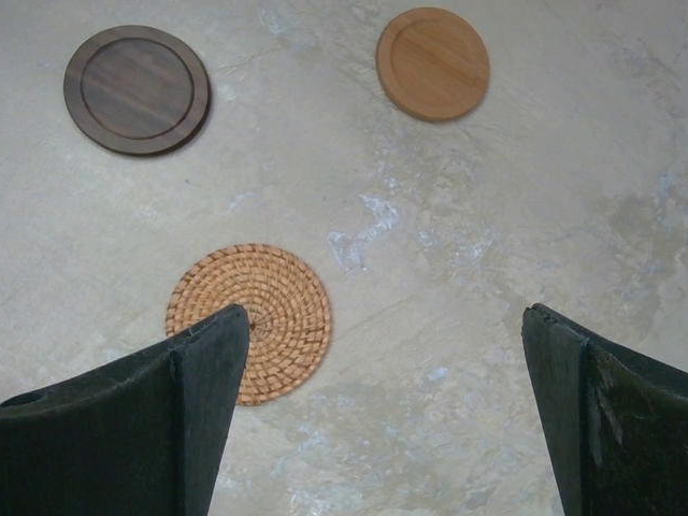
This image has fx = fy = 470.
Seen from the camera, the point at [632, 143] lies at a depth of 37.4 cm.
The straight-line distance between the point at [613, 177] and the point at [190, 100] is 33.2 cm.
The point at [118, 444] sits 8.2 cm from the camera.
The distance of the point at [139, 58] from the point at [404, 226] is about 21.3 cm.
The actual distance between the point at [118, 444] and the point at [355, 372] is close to 25.6 cm.
